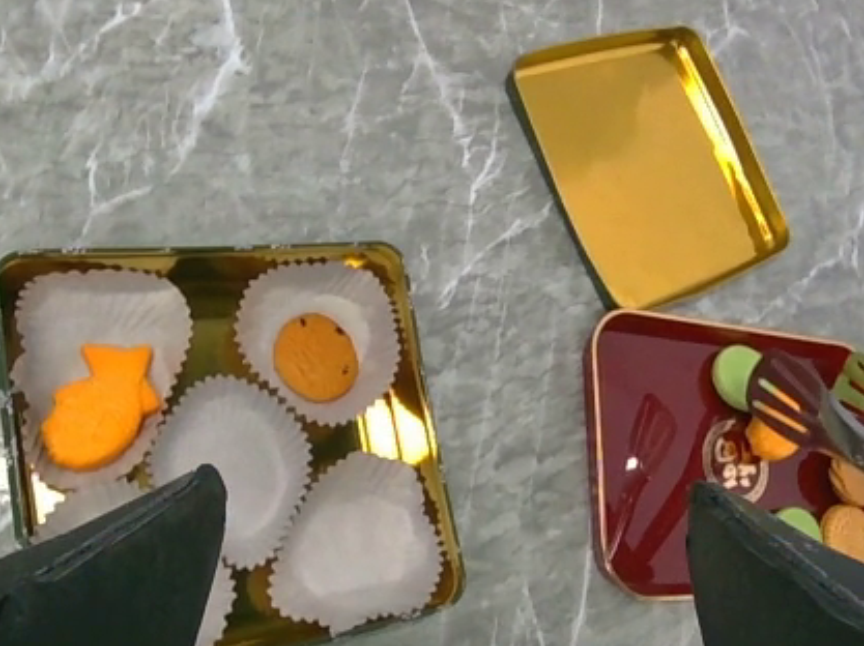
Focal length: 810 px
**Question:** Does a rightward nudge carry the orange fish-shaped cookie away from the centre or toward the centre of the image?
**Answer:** toward the centre

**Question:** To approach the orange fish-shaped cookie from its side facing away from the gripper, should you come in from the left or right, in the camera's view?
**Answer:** left

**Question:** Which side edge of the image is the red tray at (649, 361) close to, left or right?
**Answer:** right

